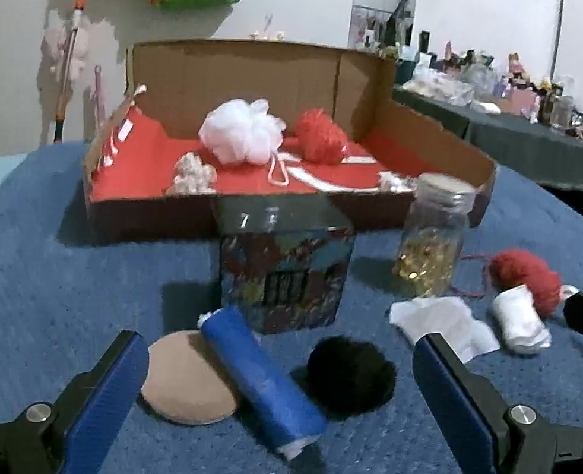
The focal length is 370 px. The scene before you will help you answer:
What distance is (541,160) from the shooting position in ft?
3.213

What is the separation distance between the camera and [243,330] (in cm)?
16.5

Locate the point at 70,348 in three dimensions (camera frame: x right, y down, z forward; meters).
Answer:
(-0.116, 0.059, 0.161)

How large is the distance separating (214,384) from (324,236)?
3.36 inches

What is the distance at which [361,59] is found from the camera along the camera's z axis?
46.8 cm

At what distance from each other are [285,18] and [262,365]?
136.1 cm

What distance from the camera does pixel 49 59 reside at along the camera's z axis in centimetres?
100.2

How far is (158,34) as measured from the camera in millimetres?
1110

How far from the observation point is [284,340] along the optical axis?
194 mm

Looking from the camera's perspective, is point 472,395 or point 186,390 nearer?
point 472,395

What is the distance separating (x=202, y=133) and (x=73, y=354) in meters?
0.263

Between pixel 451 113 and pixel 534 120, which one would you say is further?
pixel 534 120

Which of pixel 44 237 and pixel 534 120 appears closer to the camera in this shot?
pixel 44 237

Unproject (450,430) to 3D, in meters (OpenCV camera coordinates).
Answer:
(0.042, 0.050, 0.079)

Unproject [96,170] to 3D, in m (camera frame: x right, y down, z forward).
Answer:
(-0.136, -0.047, 0.228)

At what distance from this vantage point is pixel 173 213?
0.246 meters

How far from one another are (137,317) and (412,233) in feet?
0.582

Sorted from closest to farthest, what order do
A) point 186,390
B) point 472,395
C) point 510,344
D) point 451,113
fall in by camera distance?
point 472,395 < point 186,390 < point 510,344 < point 451,113

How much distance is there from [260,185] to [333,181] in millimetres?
83

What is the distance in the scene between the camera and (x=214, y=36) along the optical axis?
3.844ft

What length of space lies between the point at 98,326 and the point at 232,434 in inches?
3.84

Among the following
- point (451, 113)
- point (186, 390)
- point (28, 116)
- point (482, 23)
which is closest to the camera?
point (186, 390)

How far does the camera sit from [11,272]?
0.202 m
